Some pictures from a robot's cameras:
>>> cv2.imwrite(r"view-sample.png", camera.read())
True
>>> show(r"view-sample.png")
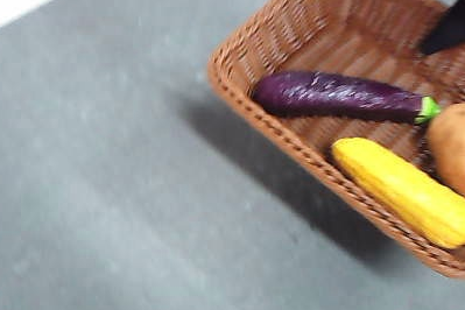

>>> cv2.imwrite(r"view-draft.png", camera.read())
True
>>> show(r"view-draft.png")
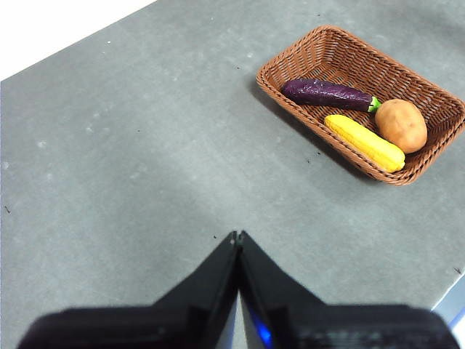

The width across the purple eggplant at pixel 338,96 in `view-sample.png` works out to 4.1 cm.
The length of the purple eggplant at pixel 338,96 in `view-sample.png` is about 16.5 cm.
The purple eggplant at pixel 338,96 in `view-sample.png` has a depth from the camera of 51.8 cm.
